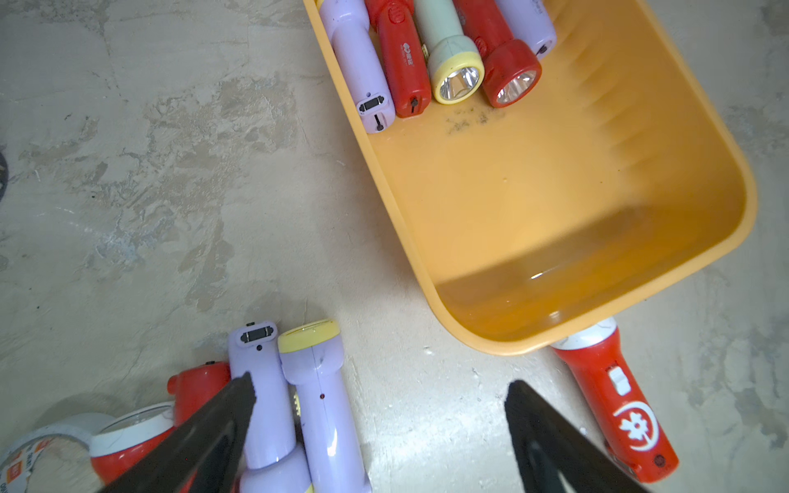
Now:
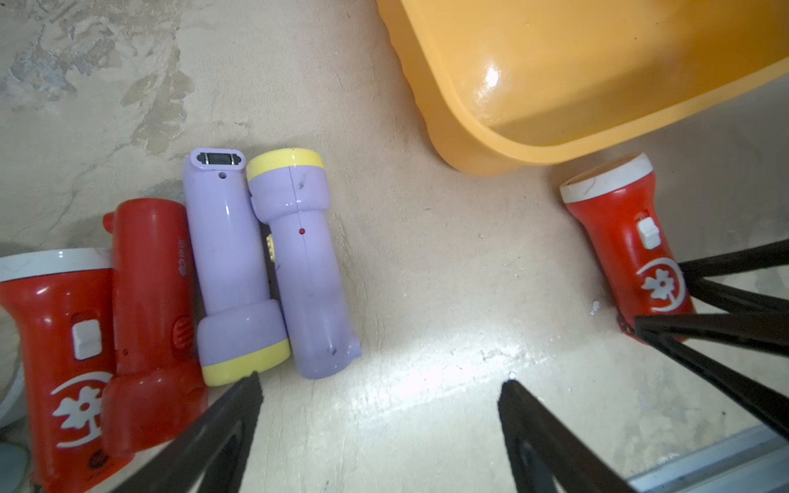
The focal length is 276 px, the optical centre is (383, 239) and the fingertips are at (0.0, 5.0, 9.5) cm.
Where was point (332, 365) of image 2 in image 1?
out of view
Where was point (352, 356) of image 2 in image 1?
out of view
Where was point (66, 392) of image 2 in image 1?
out of view
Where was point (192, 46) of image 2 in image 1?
[232, 218]
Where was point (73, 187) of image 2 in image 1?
[140, 343]
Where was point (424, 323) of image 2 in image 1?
[427, 453]
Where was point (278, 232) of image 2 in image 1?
[303, 395]
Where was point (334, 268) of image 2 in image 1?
[350, 426]
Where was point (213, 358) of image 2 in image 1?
out of view
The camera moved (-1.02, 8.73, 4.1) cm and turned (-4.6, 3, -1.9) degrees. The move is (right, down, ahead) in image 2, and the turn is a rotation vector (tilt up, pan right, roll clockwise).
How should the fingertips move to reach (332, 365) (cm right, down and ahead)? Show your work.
Match in image 1: out of view, so can't triangulate
Depth ≈ 14.9 cm
Right of the camera ≈ -2.8 cm
Down from the camera ≈ 6.4 cm
Offset = (right, down, depth) − fingertips = (-2.8, 6.4, 14.9) − (0.0, 5.0, 9.5) = (-2.8, 1.4, 5.4) cm
Between the fingers? no
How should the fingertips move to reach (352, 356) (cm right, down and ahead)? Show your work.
Match in image 1: out of view, so can't triangulate
Depth ≈ 15.5 cm
Right of the camera ≈ -1.7 cm
Down from the camera ≈ 6.2 cm
Offset = (right, down, depth) − fingertips = (-1.7, 6.2, 15.5) − (0.0, 5.0, 9.5) = (-1.7, 1.2, 6.0) cm
Between the fingers? no
